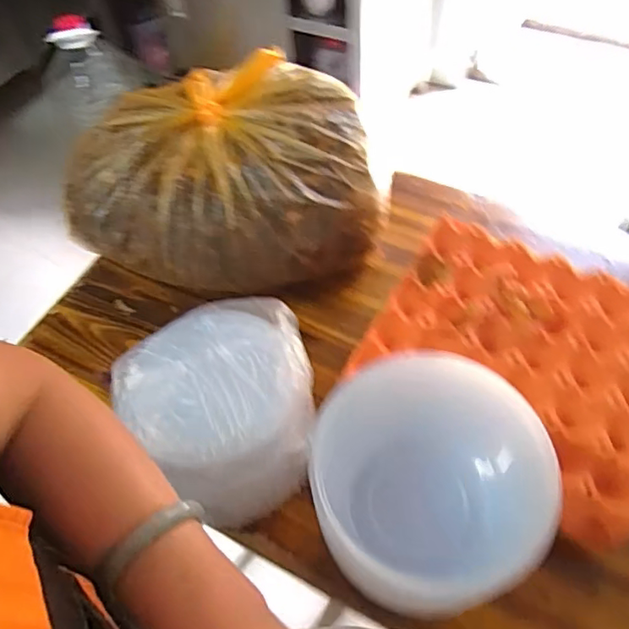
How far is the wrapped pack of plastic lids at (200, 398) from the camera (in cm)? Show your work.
Opposite edges: (220, 300), (220, 528)
Real span ≈ 23.4 cm
Span in the image = 528 - 300 = 228 px
Focal length ≈ 550 px
Depth = focal length * real span / span in the image = 550 * 23.4 / 228 = 56.4 cm
